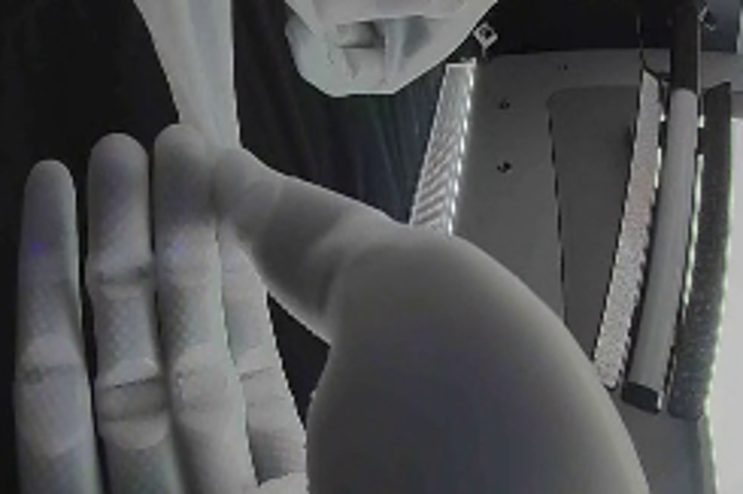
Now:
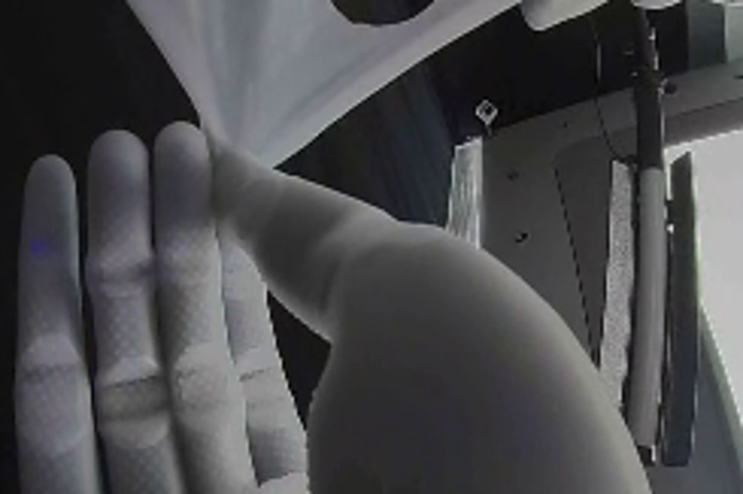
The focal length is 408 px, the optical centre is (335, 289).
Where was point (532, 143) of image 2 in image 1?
[528, 78]
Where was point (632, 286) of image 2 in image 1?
[652, 210]
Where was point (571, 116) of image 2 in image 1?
[572, 62]
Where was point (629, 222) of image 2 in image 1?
[654, 141]
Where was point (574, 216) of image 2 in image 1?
[562, 160]
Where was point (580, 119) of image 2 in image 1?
[581, 67]
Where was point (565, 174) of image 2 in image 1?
[558, 116]
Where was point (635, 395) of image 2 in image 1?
[645, 331]
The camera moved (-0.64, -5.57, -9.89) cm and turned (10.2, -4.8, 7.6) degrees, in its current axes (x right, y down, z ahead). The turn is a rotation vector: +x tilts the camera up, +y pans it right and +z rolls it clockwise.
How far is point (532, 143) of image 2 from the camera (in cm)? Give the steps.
Match in image 1: (528, 78)
Lens distortion: too large to triangulate
Estimated depth ≈ 275.1 cm
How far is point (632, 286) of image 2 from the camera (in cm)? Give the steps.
Match in image 1: (652, 210)
Lens distortion: too large to triangulate
Estimated depth ≈ 48.3 cm
